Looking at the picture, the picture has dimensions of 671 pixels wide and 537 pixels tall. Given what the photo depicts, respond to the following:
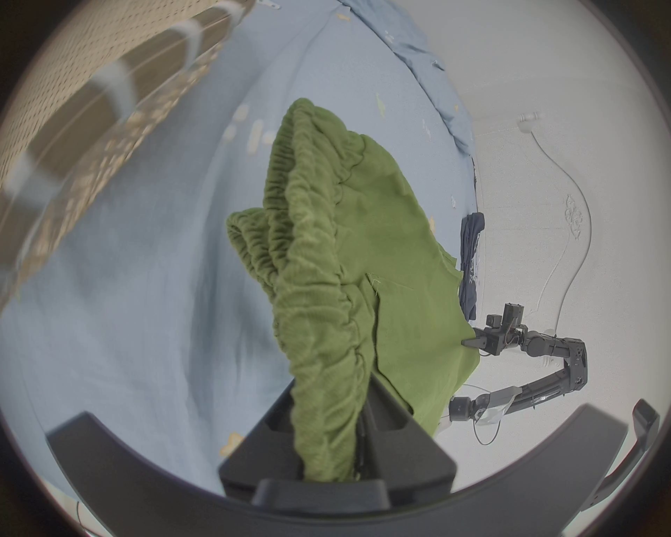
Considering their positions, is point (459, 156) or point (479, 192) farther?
point (479, 192)

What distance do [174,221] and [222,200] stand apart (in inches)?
1.21

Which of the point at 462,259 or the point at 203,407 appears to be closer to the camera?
the point at 203,407

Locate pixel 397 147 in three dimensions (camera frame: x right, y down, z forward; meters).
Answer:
(0.095, -0.185, 0.237)

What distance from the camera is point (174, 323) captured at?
79mm

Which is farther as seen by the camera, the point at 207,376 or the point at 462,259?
the point at 462,259

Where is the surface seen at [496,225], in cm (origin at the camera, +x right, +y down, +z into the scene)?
(85.9, -23.1, 75.7)

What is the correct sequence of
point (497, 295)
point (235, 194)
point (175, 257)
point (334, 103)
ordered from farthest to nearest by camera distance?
point (497, 295) > point (334, 103) > point (235, 194) > point (175, 257)

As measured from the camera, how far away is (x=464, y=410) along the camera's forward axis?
39.3 centimetres

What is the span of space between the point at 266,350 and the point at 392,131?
1.051 ft

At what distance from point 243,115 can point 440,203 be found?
410mm

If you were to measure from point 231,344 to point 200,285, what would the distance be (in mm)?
43

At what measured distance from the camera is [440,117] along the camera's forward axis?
0.465 meters

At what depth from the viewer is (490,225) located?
780 millimetres

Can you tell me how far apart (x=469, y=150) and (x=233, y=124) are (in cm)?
94.0

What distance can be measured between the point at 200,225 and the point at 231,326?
0.209 feet

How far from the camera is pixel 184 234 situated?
82mm

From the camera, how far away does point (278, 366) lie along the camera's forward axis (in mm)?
124

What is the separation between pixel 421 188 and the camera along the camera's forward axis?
291mm

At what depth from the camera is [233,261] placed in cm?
10.3

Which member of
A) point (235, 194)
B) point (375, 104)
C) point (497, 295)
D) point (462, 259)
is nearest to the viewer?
point (235, 194)

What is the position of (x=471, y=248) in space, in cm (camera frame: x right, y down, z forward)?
(49.4, -7.6, 56.2)

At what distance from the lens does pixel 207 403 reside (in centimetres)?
8.7
